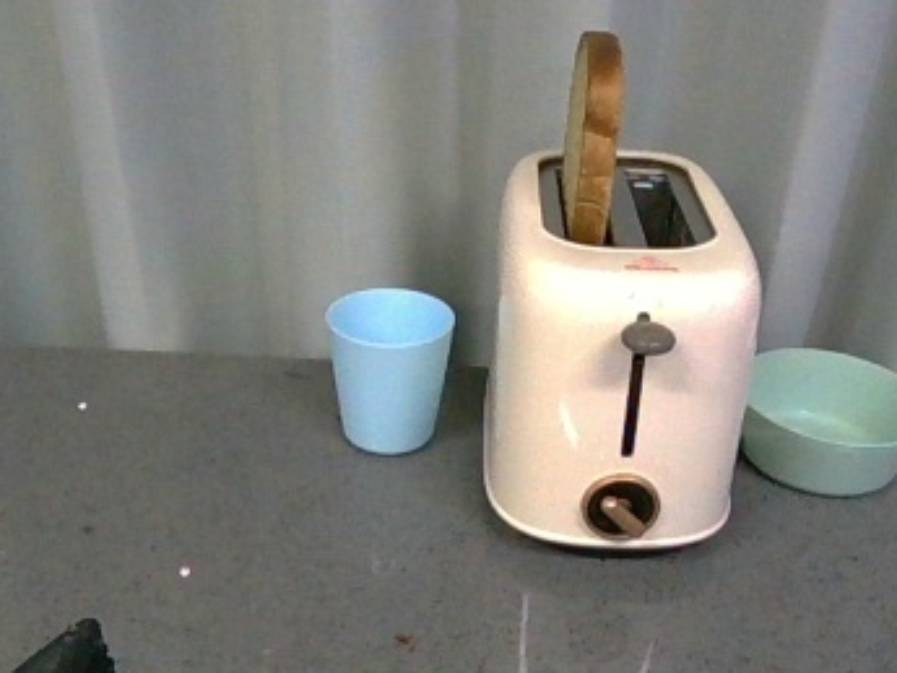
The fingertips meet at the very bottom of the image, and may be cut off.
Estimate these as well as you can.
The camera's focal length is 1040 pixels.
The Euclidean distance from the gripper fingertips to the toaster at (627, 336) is fifteen inches.
